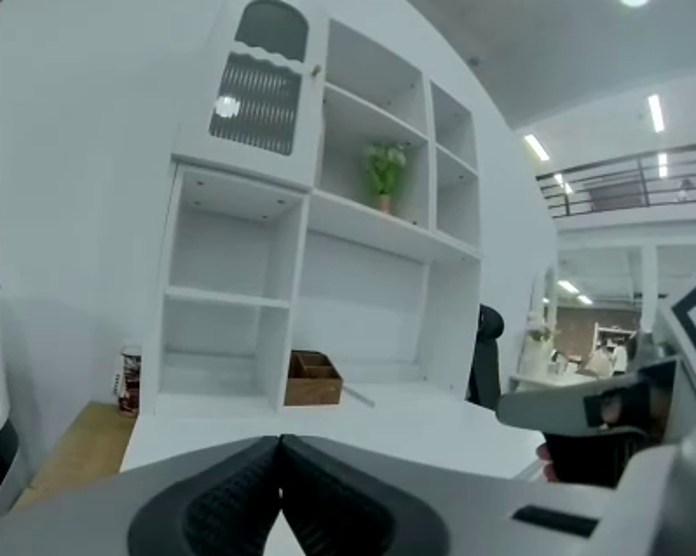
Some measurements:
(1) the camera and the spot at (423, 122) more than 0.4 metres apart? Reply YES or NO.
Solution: YES.
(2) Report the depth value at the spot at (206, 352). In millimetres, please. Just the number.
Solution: 624
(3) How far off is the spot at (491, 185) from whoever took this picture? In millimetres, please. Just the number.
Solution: 1518
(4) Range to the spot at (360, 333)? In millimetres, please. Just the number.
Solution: 916
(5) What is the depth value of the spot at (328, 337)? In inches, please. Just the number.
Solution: 33
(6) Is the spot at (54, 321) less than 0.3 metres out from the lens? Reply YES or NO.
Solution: NO.
